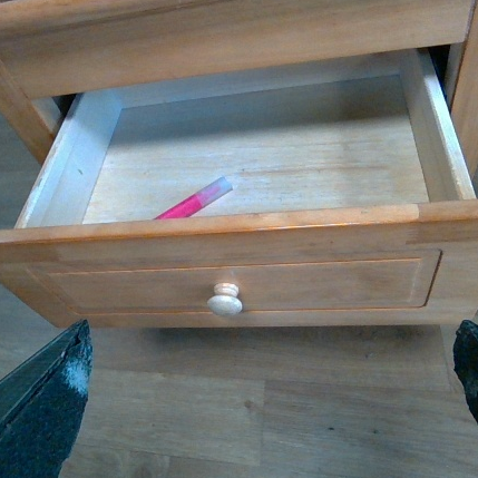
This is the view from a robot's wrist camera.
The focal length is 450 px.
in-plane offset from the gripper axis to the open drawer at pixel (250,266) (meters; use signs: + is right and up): 0.01, -0.10
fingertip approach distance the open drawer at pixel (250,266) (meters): 0.18
